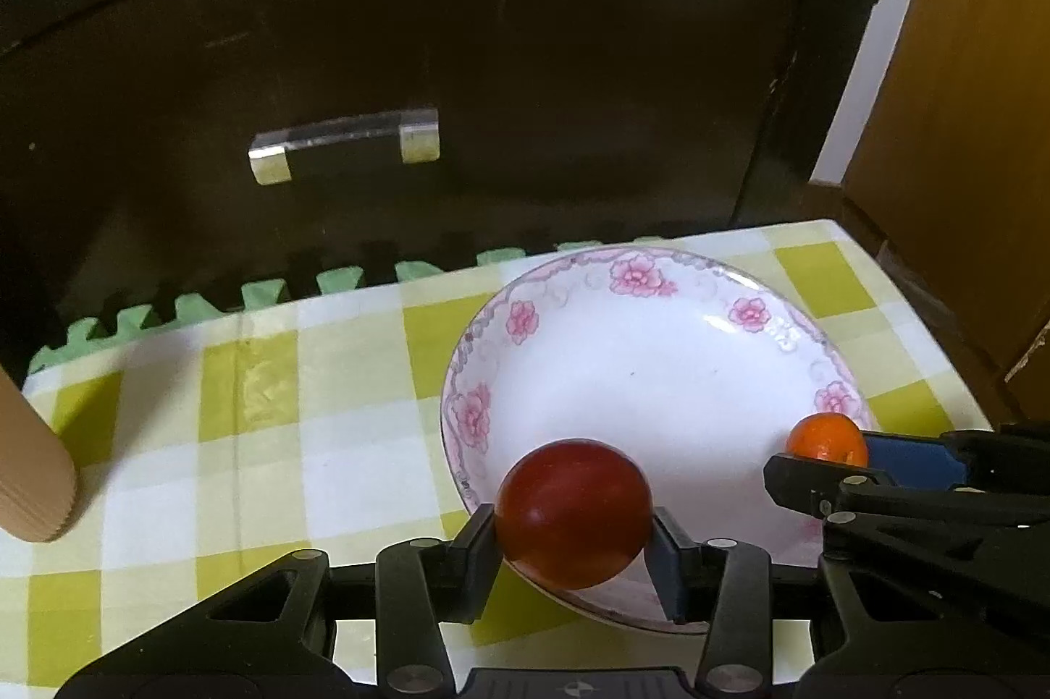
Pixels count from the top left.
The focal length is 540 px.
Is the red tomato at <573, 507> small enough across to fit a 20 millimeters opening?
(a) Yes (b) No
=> b
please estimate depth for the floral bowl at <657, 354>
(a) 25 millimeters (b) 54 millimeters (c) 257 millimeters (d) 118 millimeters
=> c
